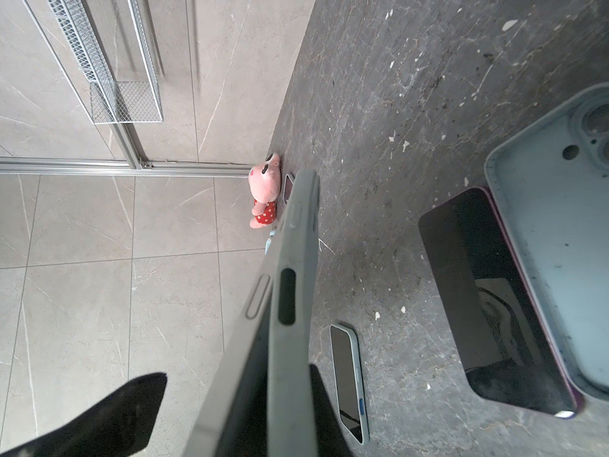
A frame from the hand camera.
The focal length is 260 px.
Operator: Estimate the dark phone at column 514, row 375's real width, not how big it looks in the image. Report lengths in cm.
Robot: From the image, the width of the dark phone at column 514, row 375 is estimated at 7 cm.
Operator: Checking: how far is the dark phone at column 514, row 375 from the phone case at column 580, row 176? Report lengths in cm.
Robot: Between the dark phone at column 514, row 375 and the phone case at column 580, row 176, the distance is 13 cm.
